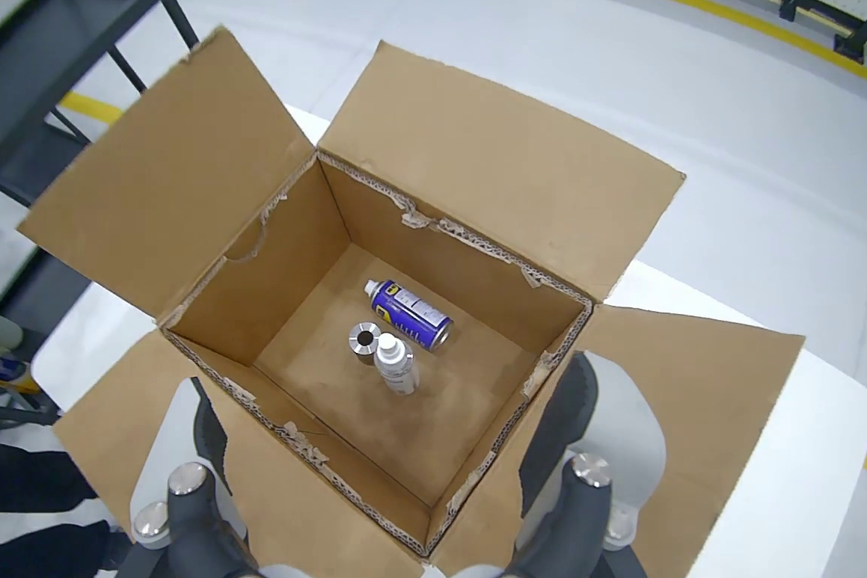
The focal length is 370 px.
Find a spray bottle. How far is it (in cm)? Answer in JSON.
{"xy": [396, 366], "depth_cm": 33.3}
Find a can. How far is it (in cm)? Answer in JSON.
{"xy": [408, 315], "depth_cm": 41.2}
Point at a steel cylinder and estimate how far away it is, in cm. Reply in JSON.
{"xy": [366, 339], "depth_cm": 41.5}
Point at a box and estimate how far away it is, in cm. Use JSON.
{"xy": [453, 194], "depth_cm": 31.6}
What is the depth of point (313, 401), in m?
0.443
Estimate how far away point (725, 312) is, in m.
0.419
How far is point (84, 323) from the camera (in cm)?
51.8
